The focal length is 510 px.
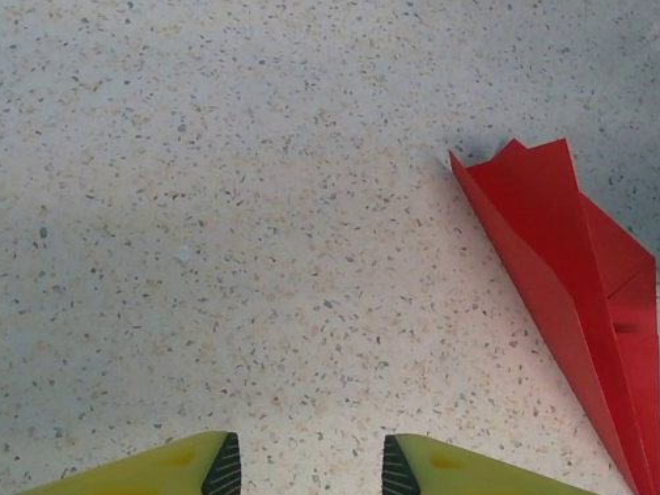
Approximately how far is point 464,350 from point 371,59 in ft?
0.58

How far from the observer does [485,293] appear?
10.56 inches

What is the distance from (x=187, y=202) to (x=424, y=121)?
14.4 cm

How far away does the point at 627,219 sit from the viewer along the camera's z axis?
30.8 centimetres

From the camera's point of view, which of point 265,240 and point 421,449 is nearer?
point 421,449

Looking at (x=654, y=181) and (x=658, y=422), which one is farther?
(x=654, y=181)

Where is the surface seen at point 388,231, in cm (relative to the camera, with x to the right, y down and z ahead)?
(3.0, -0.8, 26.8)

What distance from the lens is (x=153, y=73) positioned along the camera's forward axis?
0.891 ft

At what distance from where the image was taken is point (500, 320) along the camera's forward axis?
0.867ft

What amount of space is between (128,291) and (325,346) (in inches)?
3.69

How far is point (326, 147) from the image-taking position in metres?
0.28

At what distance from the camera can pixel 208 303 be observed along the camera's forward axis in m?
0.23

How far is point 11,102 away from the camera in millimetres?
247

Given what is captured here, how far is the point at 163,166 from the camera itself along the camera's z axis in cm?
25.3

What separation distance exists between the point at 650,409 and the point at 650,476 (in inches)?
1.21

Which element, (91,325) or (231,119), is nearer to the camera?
(91,325)

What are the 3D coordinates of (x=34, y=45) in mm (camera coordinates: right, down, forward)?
(-155, -106, 262)

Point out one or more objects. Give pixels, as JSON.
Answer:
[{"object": "paper plane", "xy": [574, 284]}]
